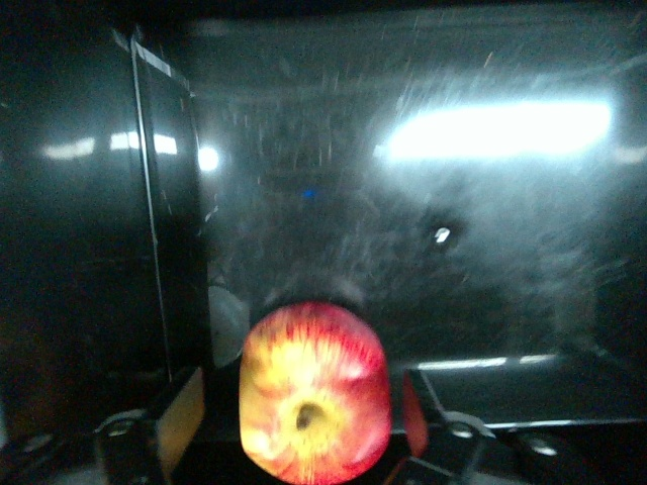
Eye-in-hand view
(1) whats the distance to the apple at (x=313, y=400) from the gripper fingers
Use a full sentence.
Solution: The Euclidean distance from the gripper fingertips to the apple at (x=313, y=400) is 1.8 cm.
